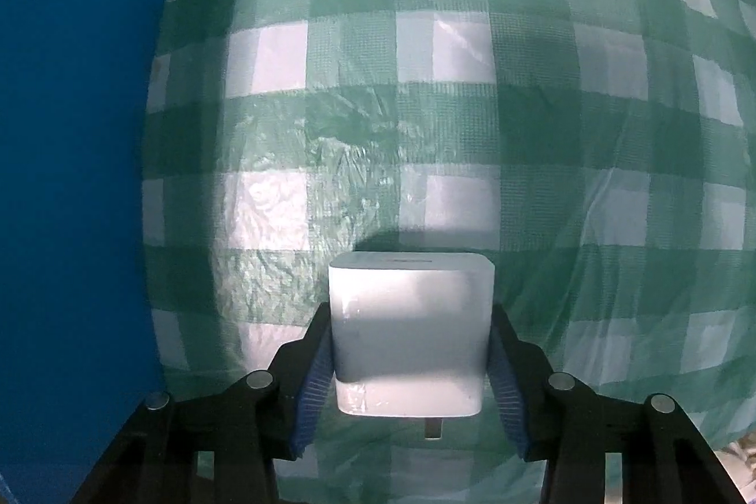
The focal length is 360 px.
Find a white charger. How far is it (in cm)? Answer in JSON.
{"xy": [410, 317], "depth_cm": 9.6}
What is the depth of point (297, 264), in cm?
12.6
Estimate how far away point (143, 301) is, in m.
0.13
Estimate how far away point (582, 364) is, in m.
0.12
